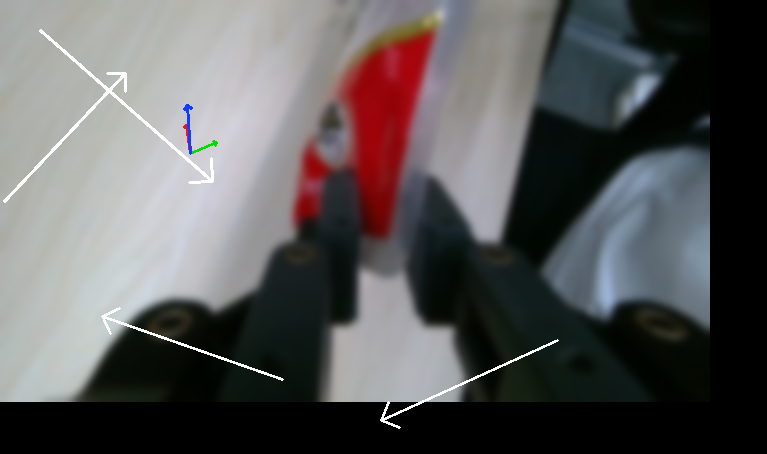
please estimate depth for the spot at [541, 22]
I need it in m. Approx. 0.368 m
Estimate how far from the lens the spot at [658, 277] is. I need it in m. Approx. 0.288 m
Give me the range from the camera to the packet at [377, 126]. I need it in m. Approx. 0.104 m
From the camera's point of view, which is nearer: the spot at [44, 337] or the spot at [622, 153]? The spot at [44, 337]
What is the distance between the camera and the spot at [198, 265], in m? Approx. 0.268 m
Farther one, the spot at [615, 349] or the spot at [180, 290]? The spot at [180, 290]
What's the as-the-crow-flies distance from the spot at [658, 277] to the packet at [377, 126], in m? Approx. 0.311 m
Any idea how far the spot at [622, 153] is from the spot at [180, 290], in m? Approx. 0.462 m
